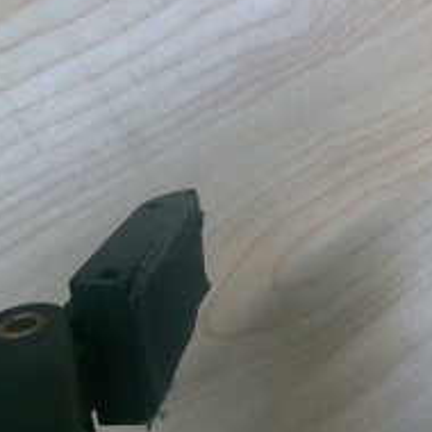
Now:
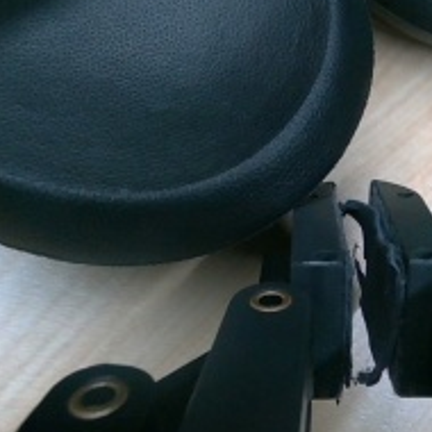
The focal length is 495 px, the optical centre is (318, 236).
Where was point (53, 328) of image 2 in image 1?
out of view
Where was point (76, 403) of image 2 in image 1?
on the gripper
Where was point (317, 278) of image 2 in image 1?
moved
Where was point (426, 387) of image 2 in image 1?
on the gripper
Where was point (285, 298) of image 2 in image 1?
on the gripper
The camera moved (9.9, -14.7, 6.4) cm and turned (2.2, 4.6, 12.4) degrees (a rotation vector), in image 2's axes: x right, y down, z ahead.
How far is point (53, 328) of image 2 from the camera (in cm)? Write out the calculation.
Match in image 1: out of view, so can't triangulate
Estimated depth ≈ 10.4 cm
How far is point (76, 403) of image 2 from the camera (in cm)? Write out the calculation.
Match in image 1: it moves with the camera, so can't triangulate
Estimated depth ≈ 5.8 cm
